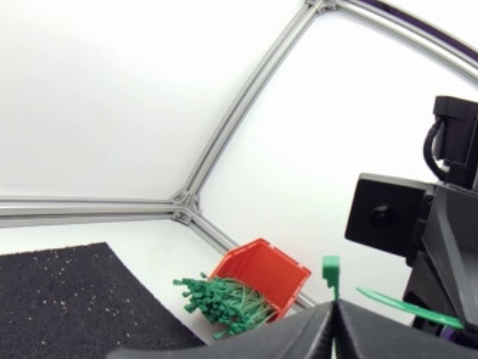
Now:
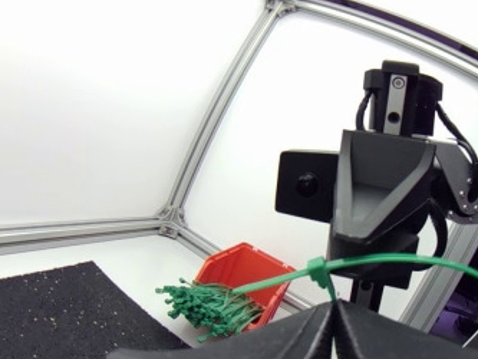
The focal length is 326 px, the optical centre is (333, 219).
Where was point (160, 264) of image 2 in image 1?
[172, 251]
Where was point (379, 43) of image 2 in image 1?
[417, 54]
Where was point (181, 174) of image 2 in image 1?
[201, 160]
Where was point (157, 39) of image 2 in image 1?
[196, 21]
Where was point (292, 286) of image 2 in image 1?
[304, 287]
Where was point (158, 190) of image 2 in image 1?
[175, 174]
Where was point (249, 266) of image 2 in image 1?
[265, 263]
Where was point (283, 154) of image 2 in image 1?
[360, 181]
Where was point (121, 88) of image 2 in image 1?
[153, 66]
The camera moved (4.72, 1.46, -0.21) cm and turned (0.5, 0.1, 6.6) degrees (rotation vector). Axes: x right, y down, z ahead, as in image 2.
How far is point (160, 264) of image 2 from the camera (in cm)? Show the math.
In image 1: (172, 251)
Lens distortion: too large to triangulate
Depth ≈ 66.9 cm
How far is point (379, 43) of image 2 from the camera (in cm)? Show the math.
In image 1: (417, 54)
Lens distortion: too large to triangulate
Depth ≈ 76.9 cm
